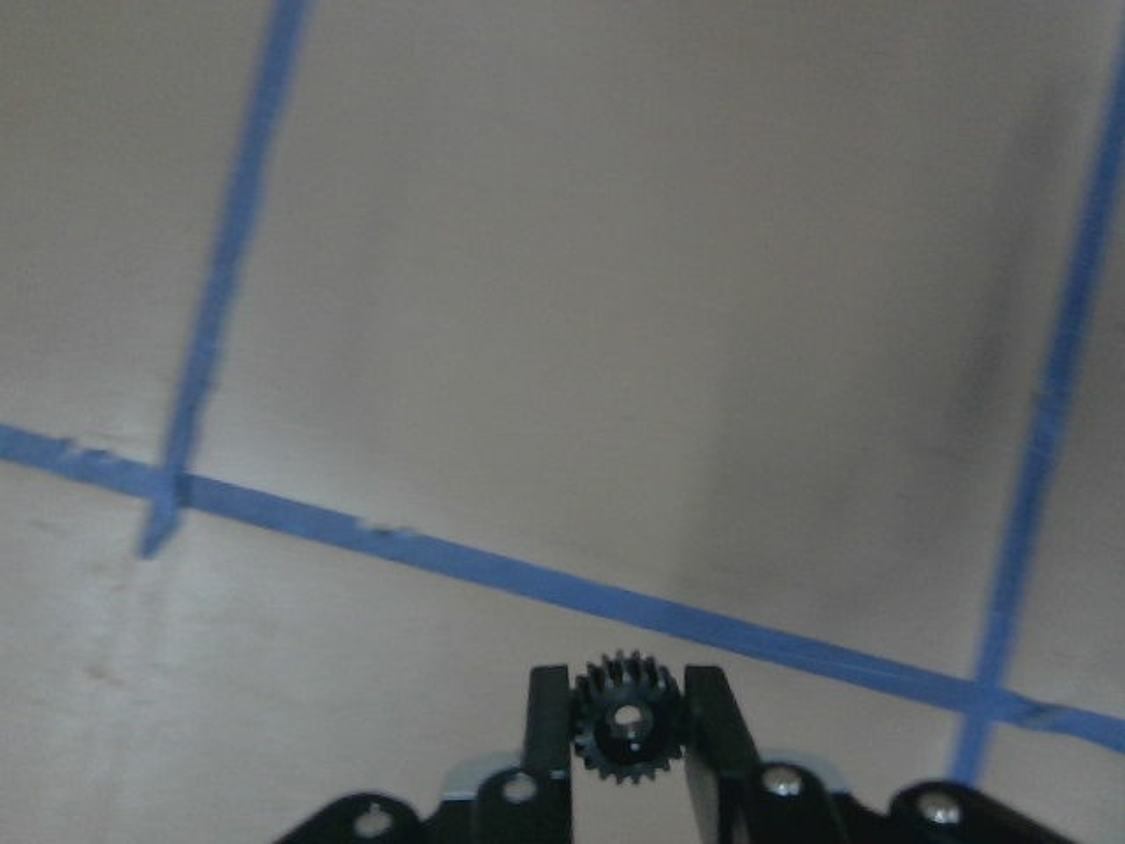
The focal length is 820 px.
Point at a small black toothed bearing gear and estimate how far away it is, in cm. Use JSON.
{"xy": [626, 695], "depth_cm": 14.1}
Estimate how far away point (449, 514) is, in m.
0.238
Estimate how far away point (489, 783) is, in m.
0.114
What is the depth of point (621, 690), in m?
0.141
